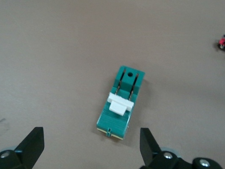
where's the switch near (121, 103) from the tool tip, lateral vertical and depth
(Unit: m)

right 0.038, then up 0.014, then forward 0.078

